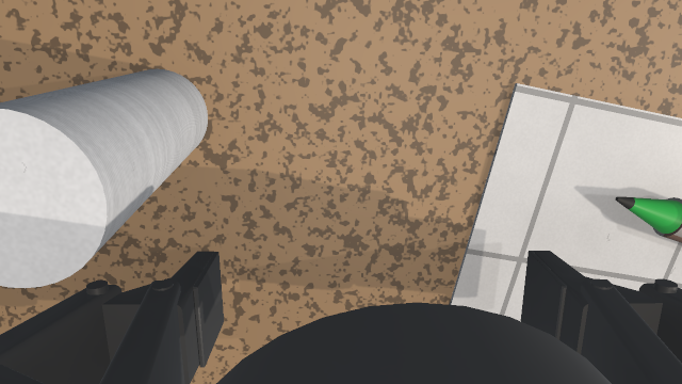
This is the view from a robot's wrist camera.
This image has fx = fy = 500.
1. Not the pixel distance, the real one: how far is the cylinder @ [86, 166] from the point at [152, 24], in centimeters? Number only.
7.7
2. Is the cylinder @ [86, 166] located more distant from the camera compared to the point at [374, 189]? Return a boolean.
false
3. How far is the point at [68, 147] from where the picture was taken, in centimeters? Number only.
6.2
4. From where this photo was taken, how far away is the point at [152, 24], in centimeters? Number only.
12.7
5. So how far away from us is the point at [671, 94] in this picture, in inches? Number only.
5.6
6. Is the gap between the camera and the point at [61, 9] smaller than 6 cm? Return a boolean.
false
